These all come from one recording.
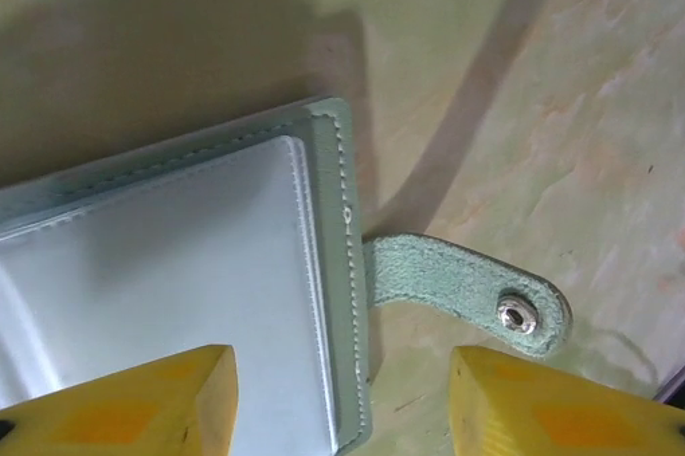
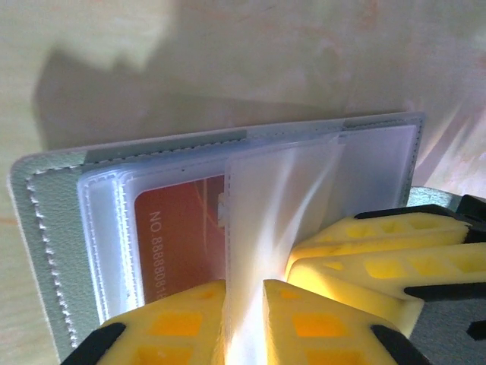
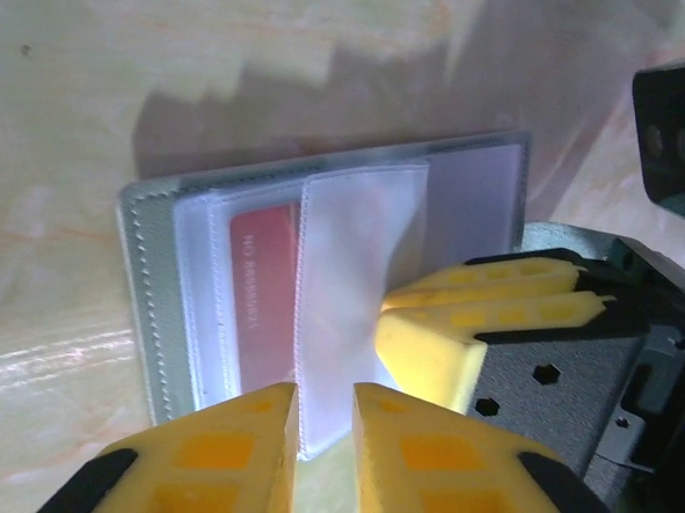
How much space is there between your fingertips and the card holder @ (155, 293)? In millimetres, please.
47 mm

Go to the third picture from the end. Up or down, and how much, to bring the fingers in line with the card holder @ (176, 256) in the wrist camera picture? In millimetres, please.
13 mm up

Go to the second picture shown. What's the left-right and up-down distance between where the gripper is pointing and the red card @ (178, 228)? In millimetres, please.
18 mm left; 23 mm up

